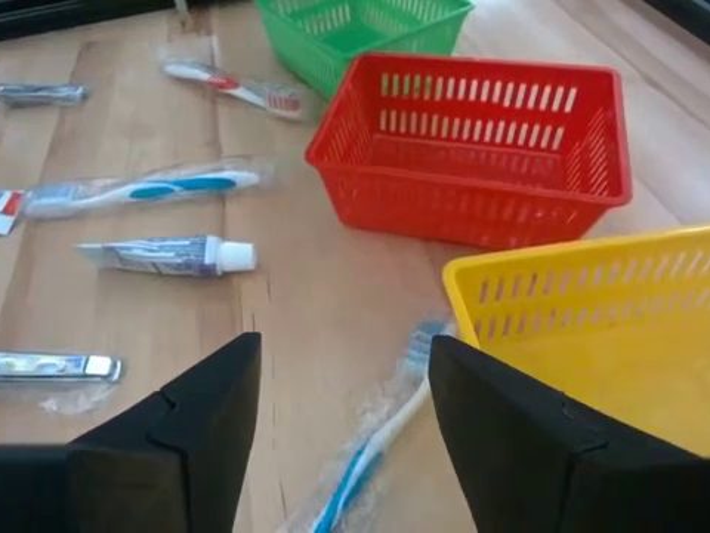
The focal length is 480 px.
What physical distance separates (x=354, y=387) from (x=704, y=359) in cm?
15.7

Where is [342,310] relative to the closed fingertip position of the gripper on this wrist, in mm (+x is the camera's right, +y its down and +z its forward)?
(-7, 4, 146)

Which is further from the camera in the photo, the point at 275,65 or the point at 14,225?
the point at 275,65

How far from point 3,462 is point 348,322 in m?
0.222

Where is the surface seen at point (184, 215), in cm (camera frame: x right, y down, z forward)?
(-11.2, -3.3, 30.5)

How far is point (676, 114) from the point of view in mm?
346

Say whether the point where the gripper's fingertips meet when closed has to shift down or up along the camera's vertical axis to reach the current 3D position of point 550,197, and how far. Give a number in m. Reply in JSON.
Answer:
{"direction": "up", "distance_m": 0.049}

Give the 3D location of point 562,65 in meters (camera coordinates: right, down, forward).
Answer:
(0.115, -0.111, 0.278)

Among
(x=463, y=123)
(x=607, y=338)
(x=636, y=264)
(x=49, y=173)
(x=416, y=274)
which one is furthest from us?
(x=49, y=173)

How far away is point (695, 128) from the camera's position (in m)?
0.336

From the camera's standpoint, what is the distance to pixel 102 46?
461 mm

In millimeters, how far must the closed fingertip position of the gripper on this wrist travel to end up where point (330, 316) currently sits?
145

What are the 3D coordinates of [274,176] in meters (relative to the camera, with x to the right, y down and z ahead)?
(-0.055, -0.061, 0.324)

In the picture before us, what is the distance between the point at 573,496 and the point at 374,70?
0.282 meters

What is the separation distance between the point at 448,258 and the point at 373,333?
0.209ft

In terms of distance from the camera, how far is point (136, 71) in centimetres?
42.5

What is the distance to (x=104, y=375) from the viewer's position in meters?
0.231

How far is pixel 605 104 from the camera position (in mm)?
271

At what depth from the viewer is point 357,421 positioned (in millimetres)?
218

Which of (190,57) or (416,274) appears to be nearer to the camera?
(416,274)

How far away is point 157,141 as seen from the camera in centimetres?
35.7

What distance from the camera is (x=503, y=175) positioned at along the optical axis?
12.11 inches

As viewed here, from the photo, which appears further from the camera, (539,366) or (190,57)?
(190,57)

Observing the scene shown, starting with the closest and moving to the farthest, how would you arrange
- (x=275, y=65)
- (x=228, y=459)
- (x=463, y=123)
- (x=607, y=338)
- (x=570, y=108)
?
(x=228, y=459) < (x=607, y=338) < (x=570, y=108) < (x=463, y=123) < (x=275, y=65)

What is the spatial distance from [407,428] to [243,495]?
0.251ft

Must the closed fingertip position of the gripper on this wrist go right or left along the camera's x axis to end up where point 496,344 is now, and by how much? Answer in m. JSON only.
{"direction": "right", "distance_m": 0.065}

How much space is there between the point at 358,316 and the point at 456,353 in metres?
0.157
